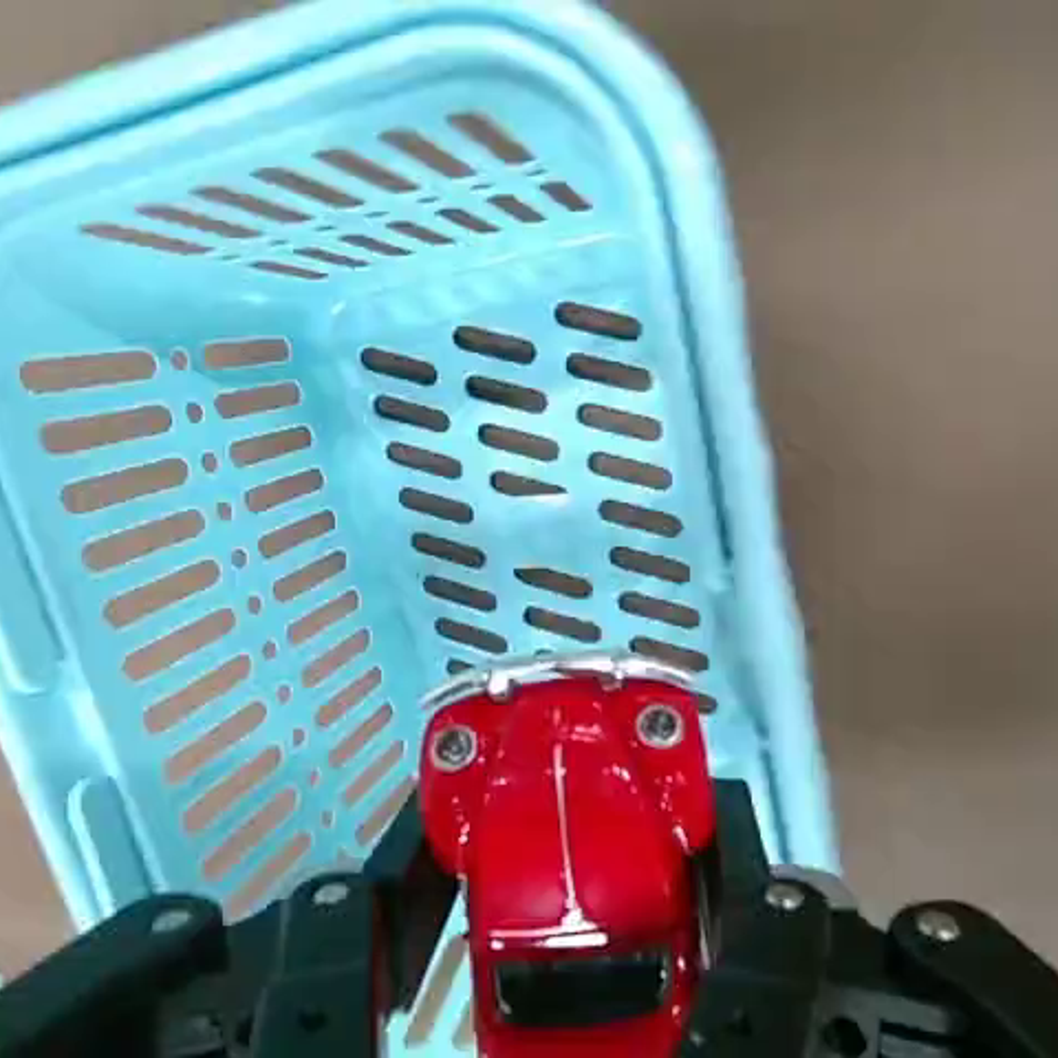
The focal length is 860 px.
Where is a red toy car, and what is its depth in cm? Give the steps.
Pixel: (563, 770)
Edges: (437, 856), (691, 856)
Size in pixels = 691 − 437 = 254 px
Physical size ≈ 3.6 cm
Distance = focal length × physical size ÷ size in pixels = 860 × 3.6 ÷ 254 = 12.2 cm
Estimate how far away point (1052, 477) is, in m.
0.337
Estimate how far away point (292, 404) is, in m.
0.365
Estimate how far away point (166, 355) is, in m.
0.302
